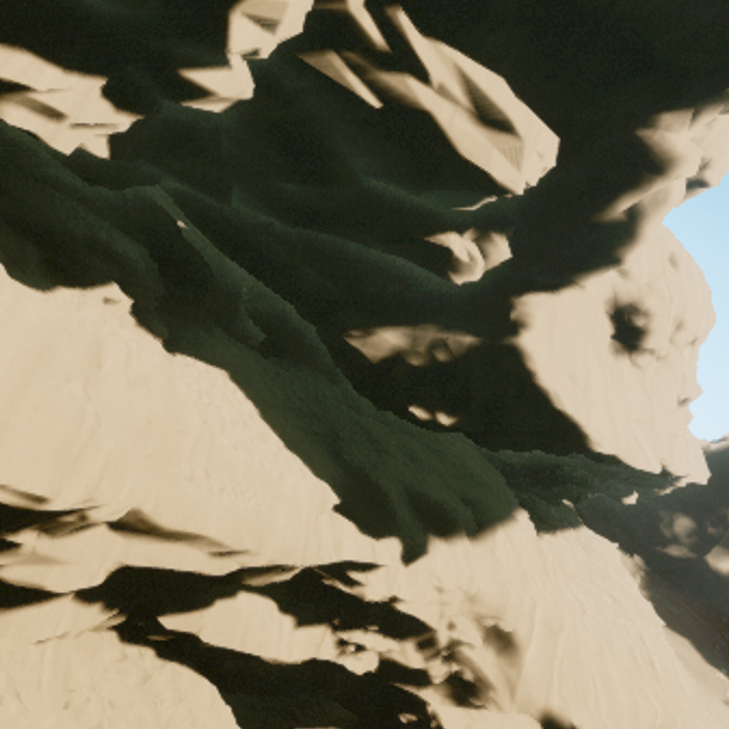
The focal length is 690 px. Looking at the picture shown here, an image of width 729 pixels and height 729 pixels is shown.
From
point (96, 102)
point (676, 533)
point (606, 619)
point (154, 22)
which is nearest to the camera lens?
point (154, 22)

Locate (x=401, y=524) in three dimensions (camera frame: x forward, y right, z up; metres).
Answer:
(21.46, 1.29, -4.54)

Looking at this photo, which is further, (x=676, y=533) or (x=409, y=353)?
(x=676, y=533)

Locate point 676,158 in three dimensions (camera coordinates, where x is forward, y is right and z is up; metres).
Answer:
(19.15, 9.50, 6.24)

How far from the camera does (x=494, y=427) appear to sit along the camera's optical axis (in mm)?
21066

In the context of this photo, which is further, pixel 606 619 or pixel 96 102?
pixel 606 619

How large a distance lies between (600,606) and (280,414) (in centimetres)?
1651

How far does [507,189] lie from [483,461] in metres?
17.9

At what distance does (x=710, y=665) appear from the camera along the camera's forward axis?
5768 cm

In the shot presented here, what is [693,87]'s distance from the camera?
1785 cm

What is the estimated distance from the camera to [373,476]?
73.3 feet

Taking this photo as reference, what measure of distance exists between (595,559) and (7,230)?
126 feet

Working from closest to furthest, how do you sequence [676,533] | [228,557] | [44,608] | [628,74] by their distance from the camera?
[44,608], [228,557], [628,74], [676,533]

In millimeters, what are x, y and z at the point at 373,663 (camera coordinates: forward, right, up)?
(21073, 513, -8090)

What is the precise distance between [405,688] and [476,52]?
58.8 feet

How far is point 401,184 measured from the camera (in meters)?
17.2

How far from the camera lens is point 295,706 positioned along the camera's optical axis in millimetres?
25939

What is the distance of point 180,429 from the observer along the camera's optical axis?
650 inches

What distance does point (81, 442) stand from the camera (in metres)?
12.8

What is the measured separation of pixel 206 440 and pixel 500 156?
931 cm

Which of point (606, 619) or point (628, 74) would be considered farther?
point (606, 619)

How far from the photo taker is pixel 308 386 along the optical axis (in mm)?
26257

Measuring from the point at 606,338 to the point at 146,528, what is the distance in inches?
696
